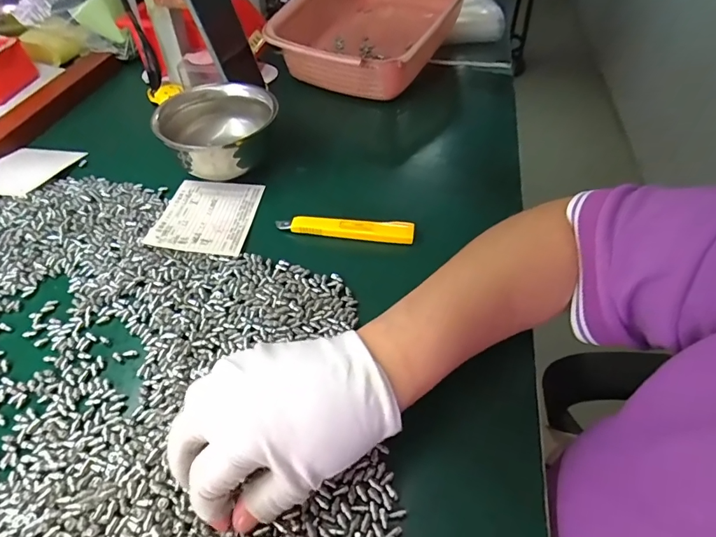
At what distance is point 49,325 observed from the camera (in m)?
0.33

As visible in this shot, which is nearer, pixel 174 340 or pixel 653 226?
pixel 653 226

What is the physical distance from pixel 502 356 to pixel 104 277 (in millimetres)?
334

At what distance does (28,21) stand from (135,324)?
53.6 cm

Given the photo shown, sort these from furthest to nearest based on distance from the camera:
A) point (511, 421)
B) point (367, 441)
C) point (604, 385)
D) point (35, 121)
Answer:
point (35, 121)
point (604, 385)
point (511, 421)
point (367, 441)

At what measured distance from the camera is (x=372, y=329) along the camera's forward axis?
25.3 centimetres

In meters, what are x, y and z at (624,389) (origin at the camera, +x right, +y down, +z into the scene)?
(0.261, 0.119, 0.445)

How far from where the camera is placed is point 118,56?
0.64 m

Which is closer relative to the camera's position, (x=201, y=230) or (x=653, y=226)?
(x=653, y=226)

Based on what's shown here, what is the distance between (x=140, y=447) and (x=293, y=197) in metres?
0.29

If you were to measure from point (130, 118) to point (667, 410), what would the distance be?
772 millimetres

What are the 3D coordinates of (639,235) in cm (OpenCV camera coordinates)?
(16.6, -1.9, 26.9)

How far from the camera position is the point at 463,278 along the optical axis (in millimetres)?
299

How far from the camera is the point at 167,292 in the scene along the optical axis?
1.141ft

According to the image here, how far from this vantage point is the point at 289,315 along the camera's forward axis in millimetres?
338

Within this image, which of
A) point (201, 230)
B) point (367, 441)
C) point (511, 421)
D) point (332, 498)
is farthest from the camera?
point (201, 230)

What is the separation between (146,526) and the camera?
231mm

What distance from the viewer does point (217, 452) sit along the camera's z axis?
21.0 cm

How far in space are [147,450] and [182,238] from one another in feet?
0.64

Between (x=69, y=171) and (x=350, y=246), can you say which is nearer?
(x=350, y=246)

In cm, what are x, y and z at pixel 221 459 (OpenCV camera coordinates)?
(-6.8, 9.4, 20.8)

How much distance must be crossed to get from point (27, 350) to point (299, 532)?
0.25 m

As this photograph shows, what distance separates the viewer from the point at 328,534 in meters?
0.24
